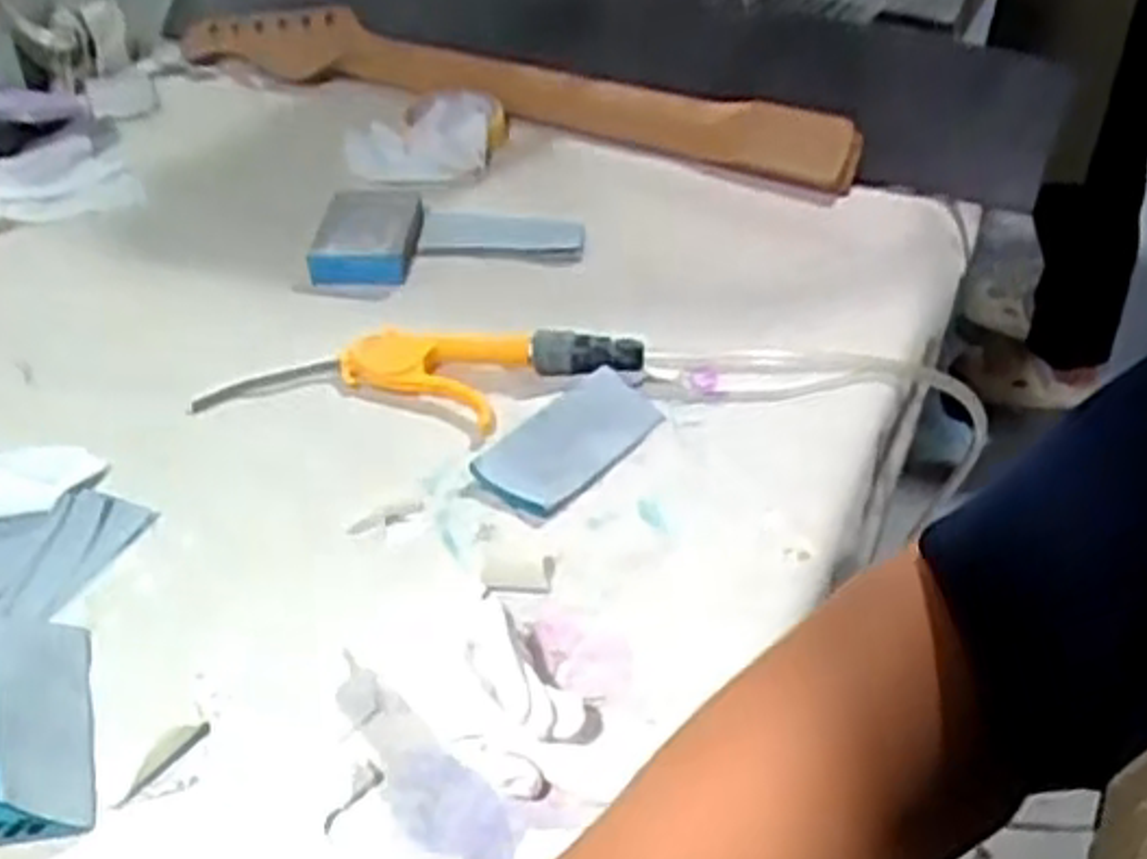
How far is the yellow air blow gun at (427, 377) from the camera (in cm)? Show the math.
Endpoints: (192, 411), (642, 343)
Physical span ≈ 29.4 cm
Apparent span = sqrt((642 - 192)^2 + (411 - 343)^2) = 455 px
Focal length ≈ 1260 px
Depth = focal length * physical span / apparent span = 1260 * 29.4 / 455 = 81.4 cm
